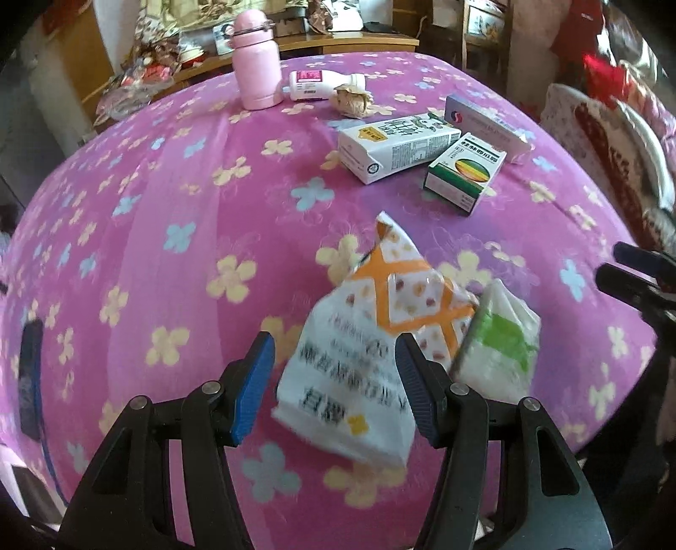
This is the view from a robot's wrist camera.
Q: what's the real distance the orange-patterned wrapper near (372, 339) to the surface at (273, 303)
(Unit: inches)
A: About 2.9 in apart.
Q: Give me the depth of the orange-patterned wrapper near (372, 339). (Unit: inches)
A: The orange-patterned wrapper near (372, 339) sits about 5.1 in away.
Q: Does the surface at (330, 388) fall at a range of less than 10 in from the camera?
A: Yes.
Q: From this vantage point, how far off is the surface at (273, 303)? (Unit: inches)
A: Depth: 6.7 in.
Q: Depth difference? the surface at (160, 202) vs. the surface at (309, 378). (Unit: inches)
A: 4.5 in, approximately.
Q: Find the distance between the surface at (509, 152) and the camera. (Unit: inches)
A: That's 9.1 in.
Q: does the surface at (426, 166) sit further than 6 in away from the lens
A: Yes.
Q: i need the depth for the surface at (512, 228)
(Unit: inches)
A: Estimated at 7.6 in.
